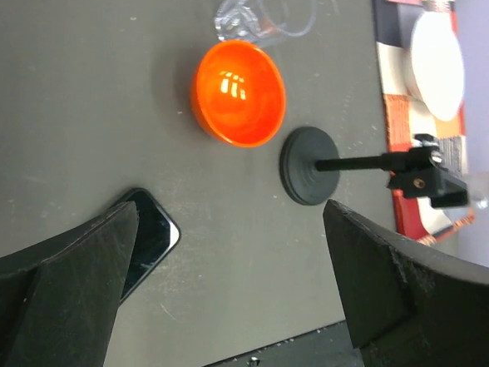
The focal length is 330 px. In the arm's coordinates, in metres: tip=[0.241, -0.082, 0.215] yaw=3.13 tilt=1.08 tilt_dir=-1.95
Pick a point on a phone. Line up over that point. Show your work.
Phone: at (159, 233)
Spot straight below the gripper: (115, 203)
Gap right in the picture ~ 0.042 m
Gap up in the picture ~ -0.030 m
Picture right, in the arm's axes = (cos(yaw), sin(yaw)) = (cos(3.13), sin(3.13)) = (-1.000, 0.012)
Picture up, in the arm's axes = (-sin(yaw), cos(yaw)) = (-0.012, -1.000)
Move = gap right * picture right + gap up * picture up = 0.042 * (-1.000, 0.012) + (-0.030) * (-0.012, -1.000) = (-0.042, 0.031) m
New position = tip + move = (0.241, -0.082) + (-0.042, 0.031) = (0.199, -0.051) m
Distance to move = sqrt((-0.042)**2 + 0.031**2) = 0.052 m
Already lined up (within 0.02 m)? 0.052 >= 0.02, so no
